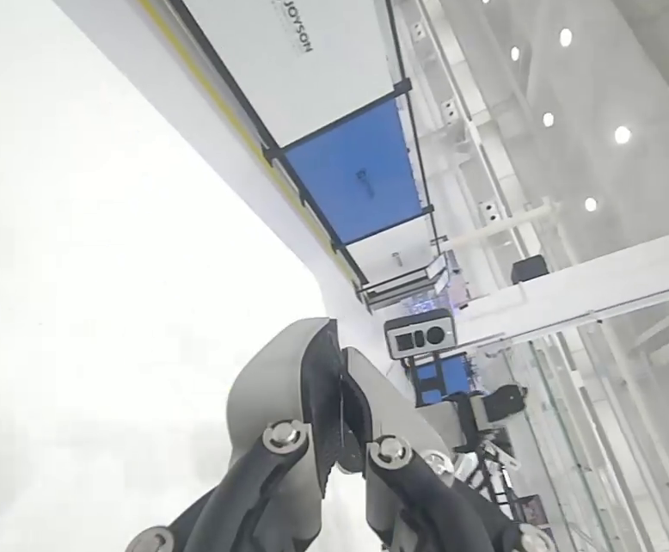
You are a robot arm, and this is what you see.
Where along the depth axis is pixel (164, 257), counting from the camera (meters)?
0.373 m

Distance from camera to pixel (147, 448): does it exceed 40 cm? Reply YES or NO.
NO

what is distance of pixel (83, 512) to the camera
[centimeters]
21.3 cm

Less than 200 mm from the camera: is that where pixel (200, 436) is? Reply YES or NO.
NO

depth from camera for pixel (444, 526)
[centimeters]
6.5 cm

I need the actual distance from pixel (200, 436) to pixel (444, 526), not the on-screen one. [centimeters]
33.0 cm

